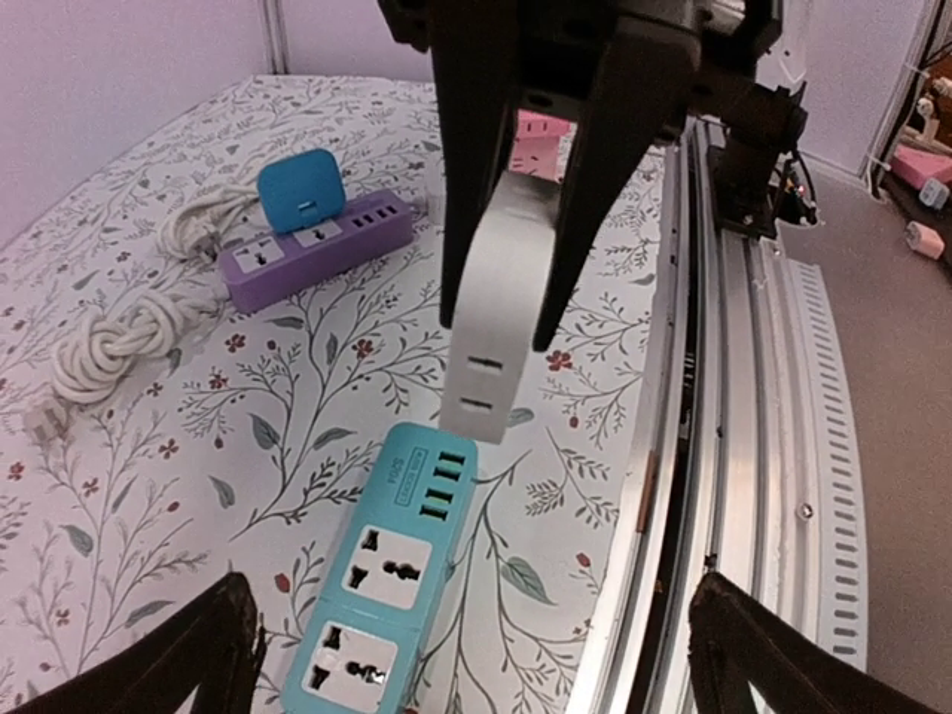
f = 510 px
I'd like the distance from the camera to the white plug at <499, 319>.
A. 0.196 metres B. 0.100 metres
B.

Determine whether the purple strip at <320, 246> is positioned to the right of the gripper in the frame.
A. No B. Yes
A.

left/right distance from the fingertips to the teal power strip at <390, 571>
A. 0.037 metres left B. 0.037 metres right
A.

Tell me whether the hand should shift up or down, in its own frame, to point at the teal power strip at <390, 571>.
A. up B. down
B.

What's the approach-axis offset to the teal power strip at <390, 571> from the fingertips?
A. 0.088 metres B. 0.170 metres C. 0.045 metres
A.

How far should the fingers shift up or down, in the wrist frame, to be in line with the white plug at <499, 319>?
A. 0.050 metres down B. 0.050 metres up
B.

